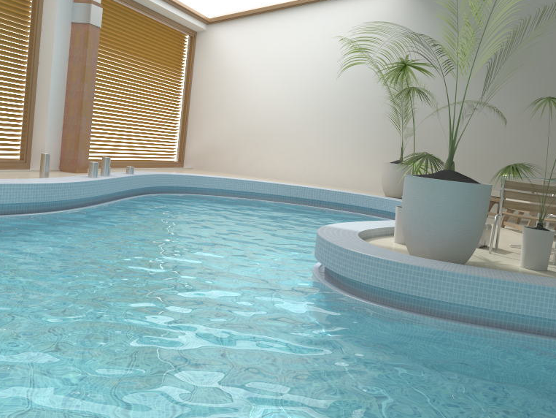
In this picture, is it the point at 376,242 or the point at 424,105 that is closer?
the point at 376,242

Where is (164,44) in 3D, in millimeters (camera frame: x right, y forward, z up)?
(-2370, 13473, 3423)

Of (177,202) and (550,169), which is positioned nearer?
(177,202)

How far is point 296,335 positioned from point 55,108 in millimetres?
7050

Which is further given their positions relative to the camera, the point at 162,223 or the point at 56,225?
the point at 162,223

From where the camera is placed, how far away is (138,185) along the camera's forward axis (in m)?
9.69

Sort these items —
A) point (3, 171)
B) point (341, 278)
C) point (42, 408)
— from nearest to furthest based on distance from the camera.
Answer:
point (42, 408)
point (341, 278)
point (3, 171)

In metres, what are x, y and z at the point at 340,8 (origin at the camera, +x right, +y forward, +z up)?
(1.29, 13.32, 4.15)

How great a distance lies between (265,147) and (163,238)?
7.91 metres

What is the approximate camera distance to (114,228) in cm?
655

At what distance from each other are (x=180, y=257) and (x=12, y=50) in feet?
17.6

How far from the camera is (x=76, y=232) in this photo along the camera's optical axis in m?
6.05

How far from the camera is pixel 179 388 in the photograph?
8.70 ft

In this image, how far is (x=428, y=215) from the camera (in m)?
4.71

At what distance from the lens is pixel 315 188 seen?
1127 cm

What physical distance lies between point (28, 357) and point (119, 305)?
99 cm

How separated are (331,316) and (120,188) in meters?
5.58

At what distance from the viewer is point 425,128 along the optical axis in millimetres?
13010

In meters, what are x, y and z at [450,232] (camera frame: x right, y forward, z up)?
(1.25, 4.68, -0.17)

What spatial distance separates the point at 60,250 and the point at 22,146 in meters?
4.68

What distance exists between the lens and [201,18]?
1358cm

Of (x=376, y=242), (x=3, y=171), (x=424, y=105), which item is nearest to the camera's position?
(x=376, y=242)

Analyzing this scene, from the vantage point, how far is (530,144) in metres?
12.5
